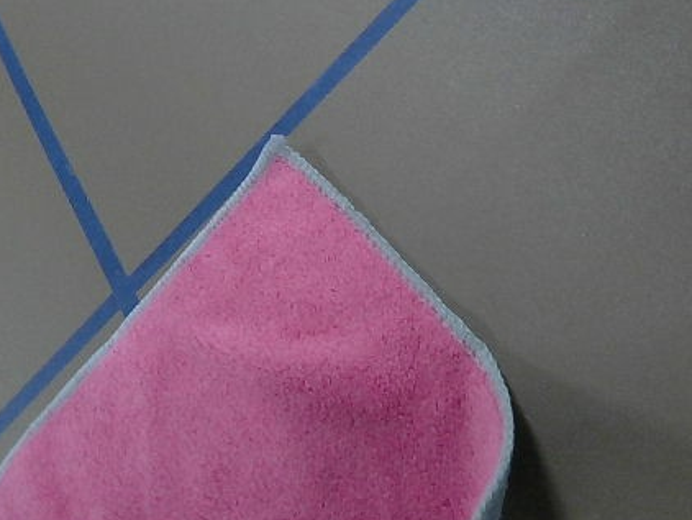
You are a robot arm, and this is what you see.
- Say whether pixel (x=71, y=274) is located less than 750 millimeters from the camera that shot this.
- Yes
- Can you tell how far pixel (x=363, y=50) is from the camera?
- 309 millimeters
- What's the z-distance of pixel (x=494, y=179) from the camera?
- 260 millimeters
- How far off is pixel (x=138, y=463) from pixel (x=558, y=335)?
- 176 millimeters
- Who's farther from the camera here, pixel (x=138, y=463) or pixel (x=525, y=169)?
- Pixel (x=138, y=463)
- Is the camera closer to pixel (x=558, y=335) than to pixel (x=182, y=438)?
- Yes
